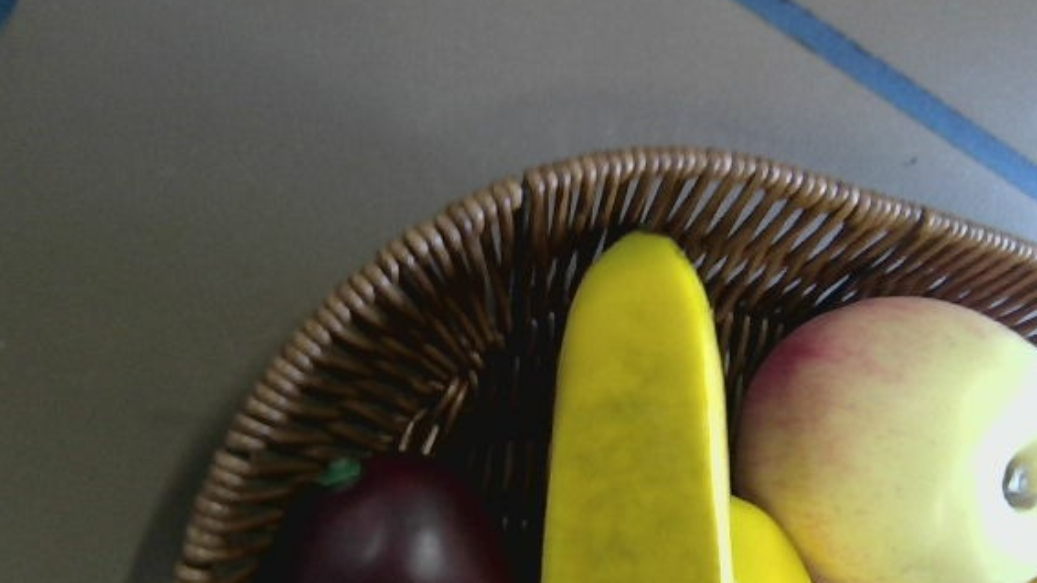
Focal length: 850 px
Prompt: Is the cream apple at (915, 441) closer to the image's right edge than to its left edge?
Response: yes

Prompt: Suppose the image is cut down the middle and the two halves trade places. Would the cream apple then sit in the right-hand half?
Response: no

